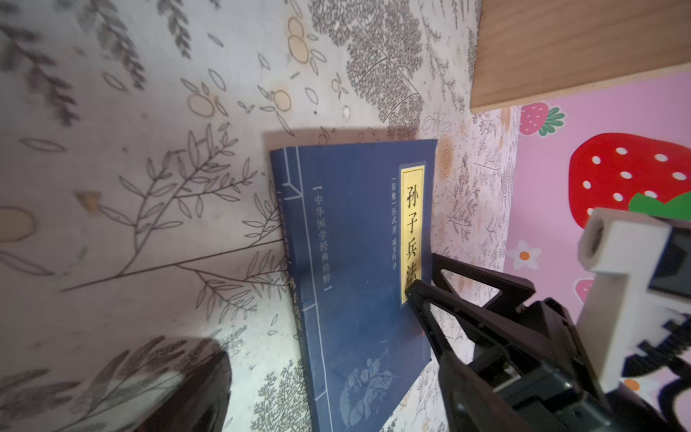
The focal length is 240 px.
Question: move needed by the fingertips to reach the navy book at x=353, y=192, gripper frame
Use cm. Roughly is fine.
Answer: 1cm to the right / 5cm up / 6cm forward

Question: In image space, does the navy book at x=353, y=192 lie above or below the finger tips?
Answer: above

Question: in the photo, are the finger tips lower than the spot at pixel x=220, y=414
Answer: no

